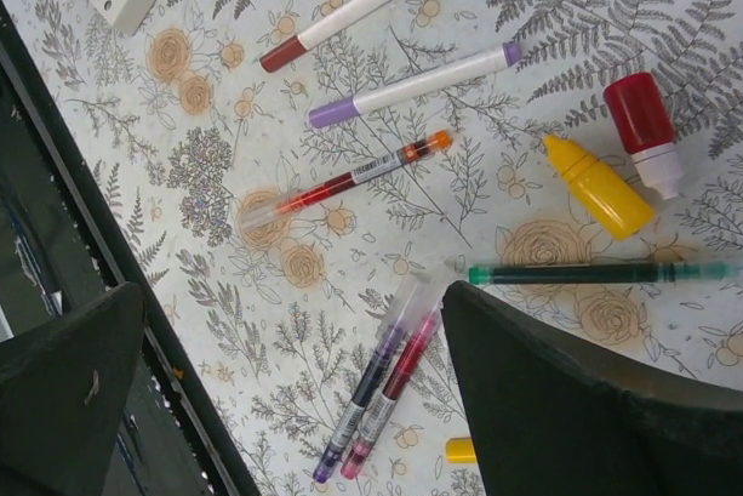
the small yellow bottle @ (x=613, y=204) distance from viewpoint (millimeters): 243
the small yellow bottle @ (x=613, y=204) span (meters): 0.060
